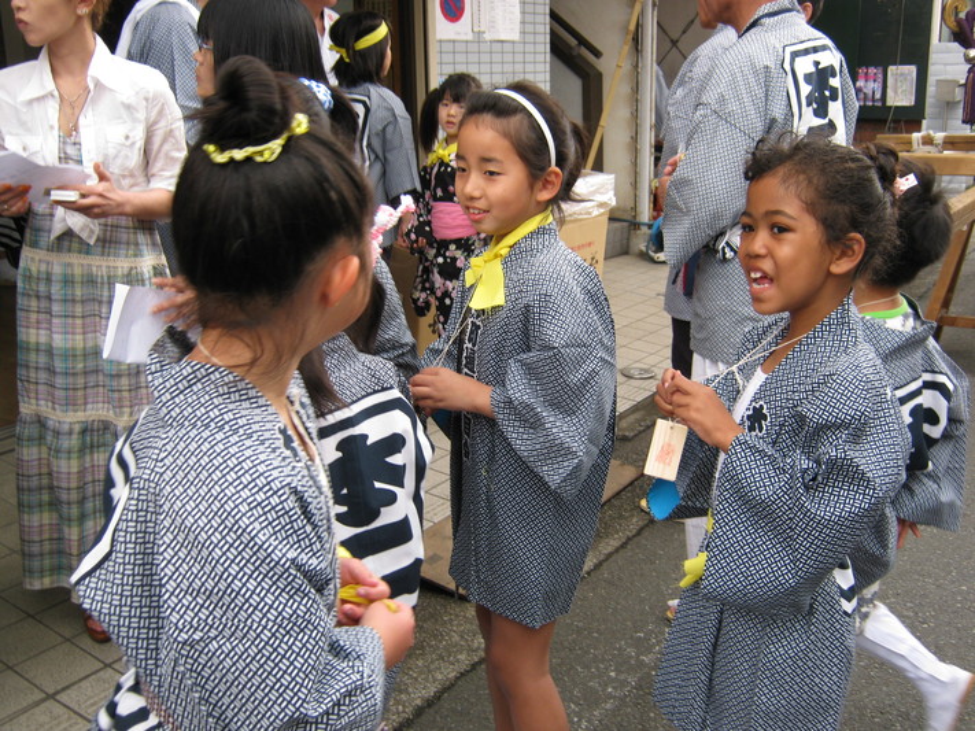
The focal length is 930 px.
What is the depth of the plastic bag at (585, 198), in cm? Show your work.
Endpoints: (561, 203), (615, 203)
True size ≈ 30.2 cm
Size in the image = 615 − 561 = 54 px
Depth = focal length × true size ÷ size in the image = 930 × 30.2 ÷ 54 = 520.1 cm
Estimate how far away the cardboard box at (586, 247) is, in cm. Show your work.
Endpoints: (599, 214), (599, 275)
True size ≈ 33.5 cm
Size in the image = 275 − 214 = 61 px
Depth = focal length × true size ÷ size in the image = 930 × 33.5 ÷ 61 = 510.7 cm
